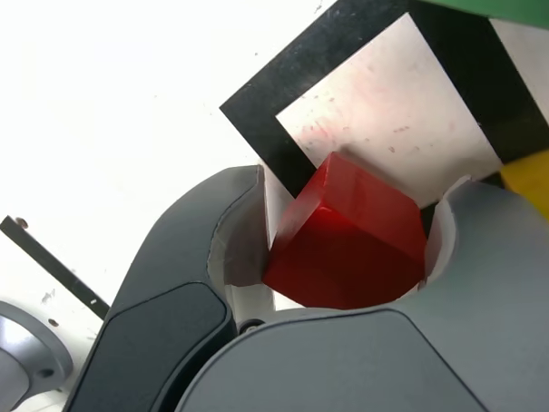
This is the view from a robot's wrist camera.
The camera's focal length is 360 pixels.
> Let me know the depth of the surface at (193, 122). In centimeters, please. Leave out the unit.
16.2
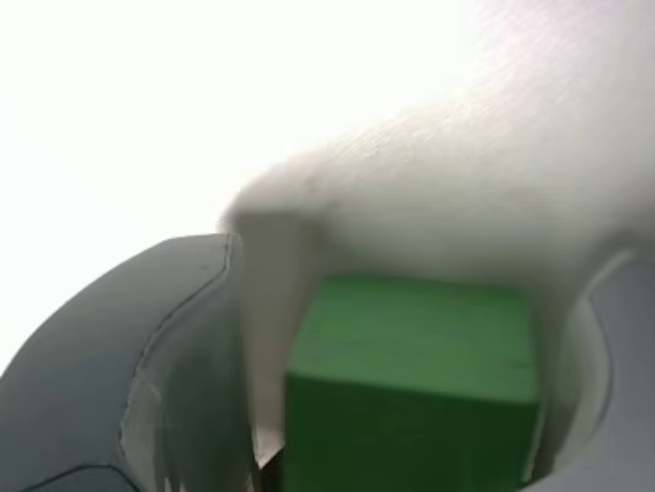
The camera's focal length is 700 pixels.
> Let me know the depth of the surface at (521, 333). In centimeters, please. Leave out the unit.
12.8
